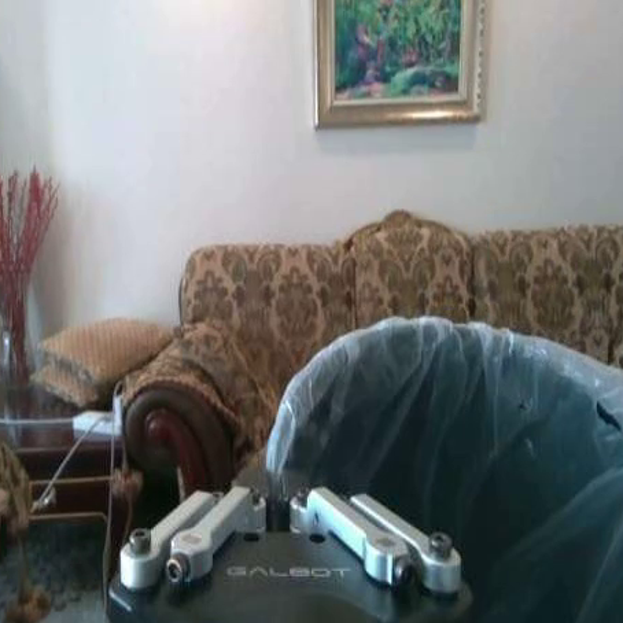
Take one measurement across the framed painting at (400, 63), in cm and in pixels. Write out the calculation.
Physical span ≈ 79.1 cm
Opposite edges: (316, 63), (482, 63)
Apparent span = 482 - 316 = 166 px
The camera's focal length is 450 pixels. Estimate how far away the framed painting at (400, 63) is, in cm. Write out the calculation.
Depth = focal length * physical span / apparent span = 450 * 79.1 / 166 = 214.4 cm
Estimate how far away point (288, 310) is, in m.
1.908
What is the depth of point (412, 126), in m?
2.159
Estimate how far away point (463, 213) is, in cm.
218.9
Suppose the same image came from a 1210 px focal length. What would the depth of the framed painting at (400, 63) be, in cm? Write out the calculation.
Depth = focal length * physical span / apparent span = 1210 * 79.1 / 166 = 576.6 cm
